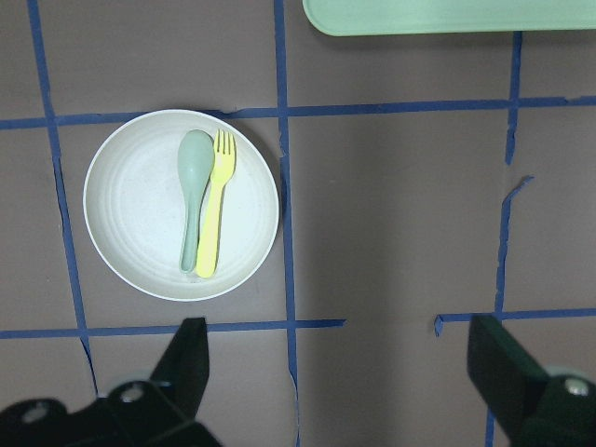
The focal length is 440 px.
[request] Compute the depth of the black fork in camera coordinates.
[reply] I can't answer that: there isn't a black fork in the photo.
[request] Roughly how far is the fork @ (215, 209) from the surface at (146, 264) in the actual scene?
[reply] 10 cm
